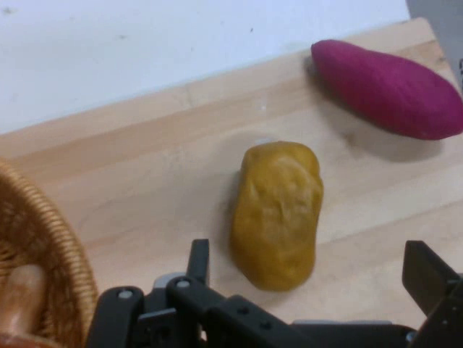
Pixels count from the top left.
How much is the distance from the brown mushroom at x=22, y=301 to the potato at x=278, y=213? Use a full sentence.
Between the brown mushroom and the potato, the distance is 154 mm.
Give your best guess for how wide the potato is. Use a full sentence.
From the image, the width of the potato is estimated at 52 mm.
Give the true size of the potato along its longest axis. Use a full sentence.
End to end, the potato spans about 95 mm.
